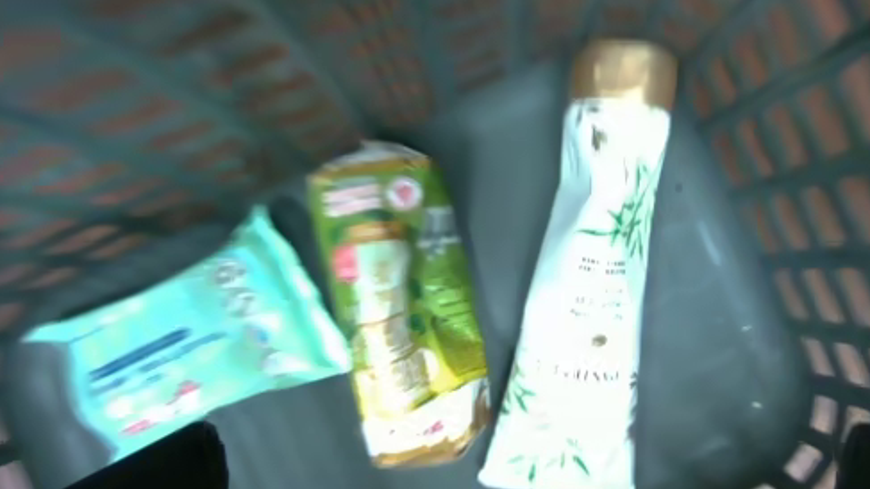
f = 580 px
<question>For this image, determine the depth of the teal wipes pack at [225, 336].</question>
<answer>Seen from the camera, the teal wipes pack at [225, 336] lies at a depth of 26.3cm.</answer>
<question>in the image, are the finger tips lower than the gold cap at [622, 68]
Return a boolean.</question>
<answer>True.</answer>
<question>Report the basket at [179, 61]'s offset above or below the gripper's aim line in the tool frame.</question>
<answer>The gripper's vertical error to the basket at [179, 61], expressed in its own frame, is 4.8cm up.</answer>
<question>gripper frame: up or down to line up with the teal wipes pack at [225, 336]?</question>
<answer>To aim directly at the teal wipes pack at [225, 336], the end effector must shift, in its own frame, down.</answer>
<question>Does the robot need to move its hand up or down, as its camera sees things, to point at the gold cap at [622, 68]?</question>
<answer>In the camera picture, the vertical way to aim at the gold cap at [622, 68] is up.</answer>
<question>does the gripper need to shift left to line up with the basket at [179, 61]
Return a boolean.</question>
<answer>true</answer>
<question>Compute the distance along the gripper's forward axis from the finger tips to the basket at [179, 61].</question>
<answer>For the fingertips to be even with the basket at [179, 61], the arm must advance 10.8cm.</answer>
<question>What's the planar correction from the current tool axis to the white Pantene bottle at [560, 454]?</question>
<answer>The sideways and vertical offset from the gripper's axis to the white Pantene bottle at [560, 454] is 1.9cm to the right and 13.4cm down.</answer>
